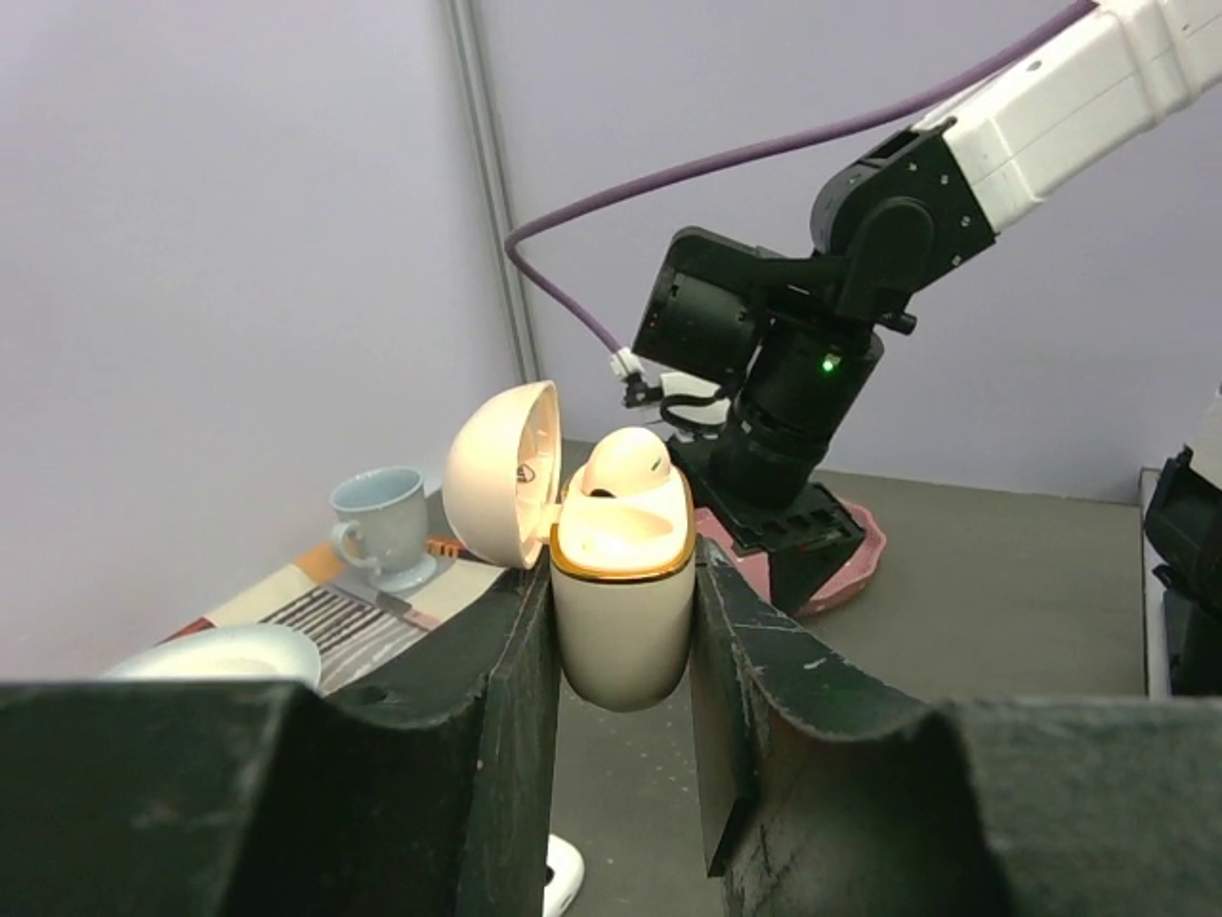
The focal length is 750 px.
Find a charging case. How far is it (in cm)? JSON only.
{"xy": [621, 553], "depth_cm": 11.0}
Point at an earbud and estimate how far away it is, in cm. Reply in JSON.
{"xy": [631, 463], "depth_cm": 13.1}
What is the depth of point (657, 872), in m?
0.41
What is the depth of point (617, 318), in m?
0.94
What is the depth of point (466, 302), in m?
0.95
